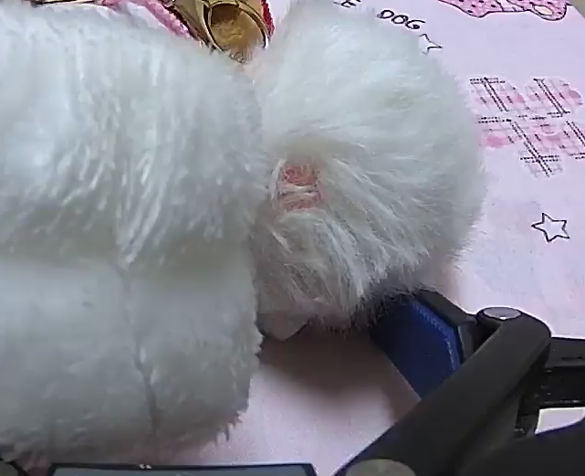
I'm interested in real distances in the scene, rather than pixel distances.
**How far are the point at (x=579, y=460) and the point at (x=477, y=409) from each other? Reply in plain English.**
Straight-line distance, the point at (x=579, y=460) to the point at (x=477, y=409): 0.6 inches.

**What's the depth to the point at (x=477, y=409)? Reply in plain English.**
From the look of it, the point at (x=477, y=409) is 3.0 inches from the camera.

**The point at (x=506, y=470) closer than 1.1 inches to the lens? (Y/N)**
N

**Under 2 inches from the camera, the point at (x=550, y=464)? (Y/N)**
N

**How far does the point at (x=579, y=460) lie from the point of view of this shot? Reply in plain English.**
The depth of the point at (x=579, y=460) is 2.5 inches.

